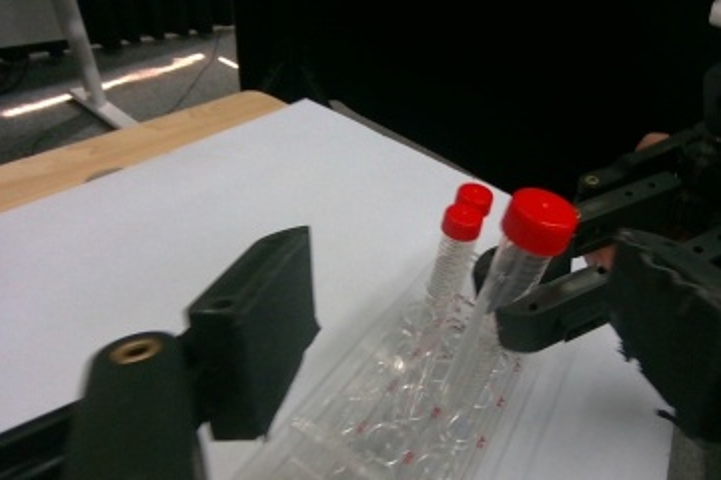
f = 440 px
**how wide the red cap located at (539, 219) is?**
20 mm

